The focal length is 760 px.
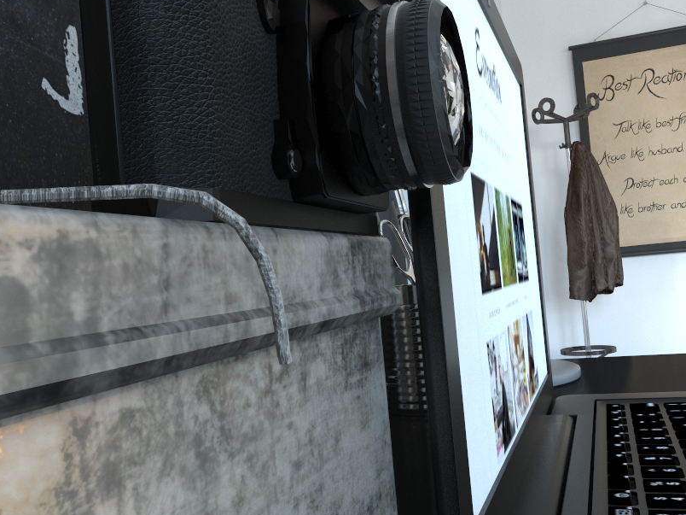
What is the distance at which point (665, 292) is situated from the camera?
3.92 meters

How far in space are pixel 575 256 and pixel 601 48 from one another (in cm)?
120

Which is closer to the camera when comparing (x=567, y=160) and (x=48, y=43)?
(x=48, y=43)

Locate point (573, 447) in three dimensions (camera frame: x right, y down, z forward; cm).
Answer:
(14, 12, 48)

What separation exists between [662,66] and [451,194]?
13.2ft

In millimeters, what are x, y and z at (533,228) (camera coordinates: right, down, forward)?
(164, -25, 654)

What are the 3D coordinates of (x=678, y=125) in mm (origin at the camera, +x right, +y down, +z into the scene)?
(1696, -664, 3870)

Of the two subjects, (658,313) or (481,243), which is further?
(658,313)

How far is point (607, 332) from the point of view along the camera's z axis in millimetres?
4014

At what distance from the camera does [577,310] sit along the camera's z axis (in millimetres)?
4061

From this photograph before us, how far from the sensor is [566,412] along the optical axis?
0.59 m

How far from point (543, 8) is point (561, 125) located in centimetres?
64

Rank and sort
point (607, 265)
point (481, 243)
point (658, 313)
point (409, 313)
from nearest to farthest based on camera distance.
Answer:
1. point (481, 243)
2. point (409, 313)
3. point (607, 265)
4. point (658, 313)

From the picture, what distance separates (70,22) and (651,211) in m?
3.78

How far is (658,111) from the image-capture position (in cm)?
390

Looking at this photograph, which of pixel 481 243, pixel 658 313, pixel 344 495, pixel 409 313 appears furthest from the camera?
pixel 658 313

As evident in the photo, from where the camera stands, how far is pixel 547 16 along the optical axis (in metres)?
4.11

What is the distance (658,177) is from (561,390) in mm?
3424

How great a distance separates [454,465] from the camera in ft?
0.82

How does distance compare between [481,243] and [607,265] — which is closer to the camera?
[481,243]

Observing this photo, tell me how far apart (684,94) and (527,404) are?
3.85 metres

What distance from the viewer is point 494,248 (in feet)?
1.34

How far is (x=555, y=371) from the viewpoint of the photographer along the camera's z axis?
0.86 metres
